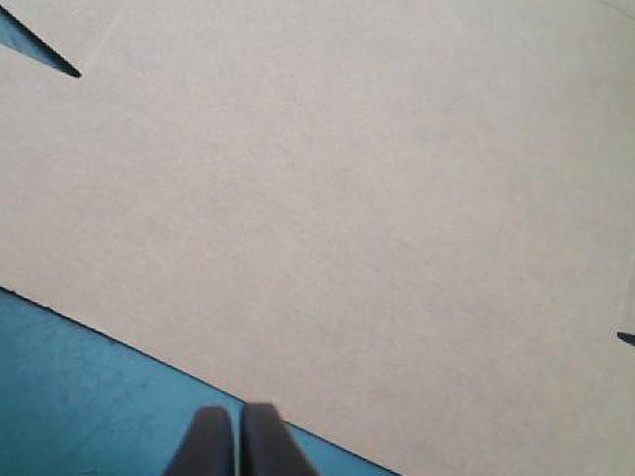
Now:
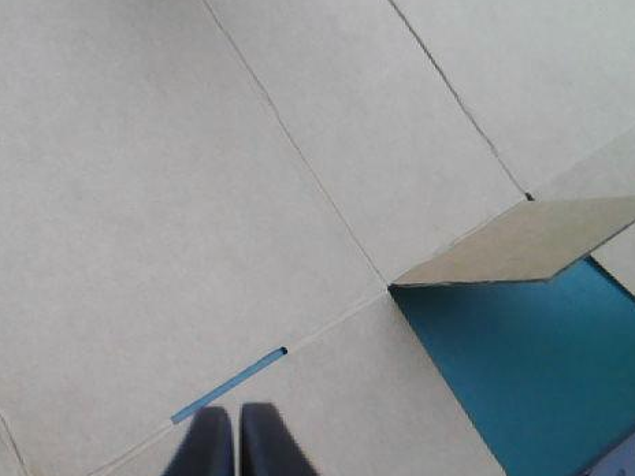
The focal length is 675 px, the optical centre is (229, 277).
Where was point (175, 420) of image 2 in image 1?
hidden
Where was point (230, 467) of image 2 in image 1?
on the gripper
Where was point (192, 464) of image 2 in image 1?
on the gripper
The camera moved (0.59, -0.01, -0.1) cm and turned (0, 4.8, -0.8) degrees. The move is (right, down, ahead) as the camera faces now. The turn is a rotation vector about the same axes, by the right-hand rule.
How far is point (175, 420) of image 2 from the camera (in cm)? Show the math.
In image 1: hidden, so can't triangulate
Estimated depth ≈ 27.8 cm
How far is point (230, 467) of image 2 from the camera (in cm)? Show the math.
In image 1: it moves with the camera, so can't triangulate
Estimated depth ≈ 9.4 cm
